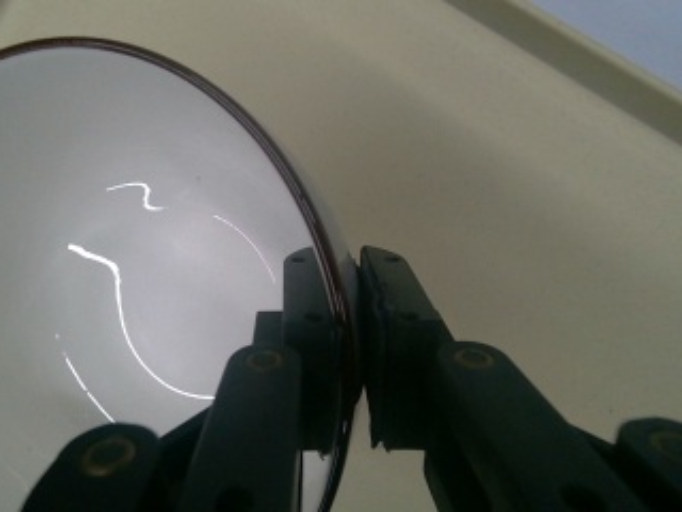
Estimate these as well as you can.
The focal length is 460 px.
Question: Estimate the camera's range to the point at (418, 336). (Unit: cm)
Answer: Its depth is about 8 centimetres.

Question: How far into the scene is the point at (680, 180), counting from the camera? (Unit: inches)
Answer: I'd say 6 inches.

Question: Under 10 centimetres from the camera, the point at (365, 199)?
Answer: Nope.

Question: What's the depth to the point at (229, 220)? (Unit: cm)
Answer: 13 centimetres or so.

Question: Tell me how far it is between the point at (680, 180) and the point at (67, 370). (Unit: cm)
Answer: 21 centimetres

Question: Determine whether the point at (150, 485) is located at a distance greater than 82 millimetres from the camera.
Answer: Nope.

